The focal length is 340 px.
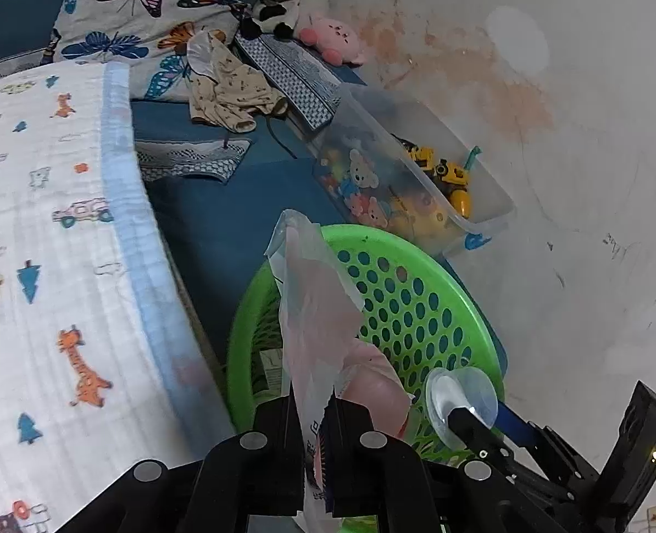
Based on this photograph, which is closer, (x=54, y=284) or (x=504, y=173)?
(x=54, y=284)

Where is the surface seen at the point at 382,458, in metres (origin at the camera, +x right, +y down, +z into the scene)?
(0.013, 0.043, 0.068)

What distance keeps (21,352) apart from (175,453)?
0.368 feet

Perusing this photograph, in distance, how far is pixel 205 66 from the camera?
31.27 inches

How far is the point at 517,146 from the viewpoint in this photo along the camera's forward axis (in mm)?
700

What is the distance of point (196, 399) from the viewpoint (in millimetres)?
173

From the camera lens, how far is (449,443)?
206 millimetres

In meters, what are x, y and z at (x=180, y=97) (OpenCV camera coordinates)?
(-0.394, -0.473, 0.785)

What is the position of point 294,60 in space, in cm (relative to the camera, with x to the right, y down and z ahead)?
(-9.0, -62.7, 88.6)

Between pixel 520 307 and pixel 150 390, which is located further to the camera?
pixel 520 307

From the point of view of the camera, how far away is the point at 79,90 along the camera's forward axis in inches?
10.50

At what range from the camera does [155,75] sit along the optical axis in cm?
73.4

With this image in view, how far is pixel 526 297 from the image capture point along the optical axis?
771 mm

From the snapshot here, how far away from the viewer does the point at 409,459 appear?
0.068 metres

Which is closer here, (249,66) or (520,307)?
(520,307)

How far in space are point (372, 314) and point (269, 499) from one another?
0.333 metres

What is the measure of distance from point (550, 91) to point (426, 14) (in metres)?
0.416

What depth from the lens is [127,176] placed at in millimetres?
236

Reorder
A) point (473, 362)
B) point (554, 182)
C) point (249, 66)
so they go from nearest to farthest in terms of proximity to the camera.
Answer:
point (473, 362) → point (554, 182) → point (249, 66)

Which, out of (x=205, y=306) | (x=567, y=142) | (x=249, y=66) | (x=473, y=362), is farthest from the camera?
(x=249, y=66)

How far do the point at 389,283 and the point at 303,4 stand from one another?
1011 millimetres

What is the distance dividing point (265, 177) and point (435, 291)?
1.801 ft

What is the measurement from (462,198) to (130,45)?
3.203 ft
